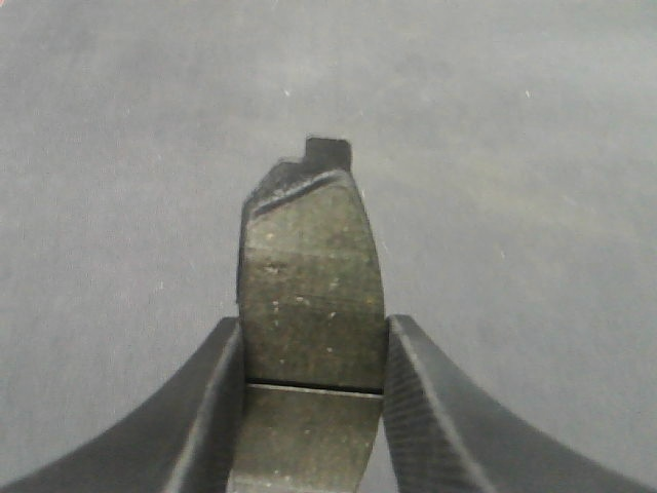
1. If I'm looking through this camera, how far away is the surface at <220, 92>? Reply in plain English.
Depth: 0.56 m.
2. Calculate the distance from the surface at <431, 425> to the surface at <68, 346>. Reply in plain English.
Somewhere around 0.39 m.
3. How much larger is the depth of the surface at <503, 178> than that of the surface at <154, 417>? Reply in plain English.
About 0.43 m.
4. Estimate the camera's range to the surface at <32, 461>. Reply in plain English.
About 0.36 m from the camera.
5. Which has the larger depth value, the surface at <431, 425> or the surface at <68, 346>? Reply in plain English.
The surface at <68, 346> is further.
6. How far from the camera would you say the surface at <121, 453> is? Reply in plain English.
Roughly 0.07 m from the viewpoint.
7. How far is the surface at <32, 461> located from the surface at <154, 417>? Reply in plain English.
Straight line: 0.35 m.
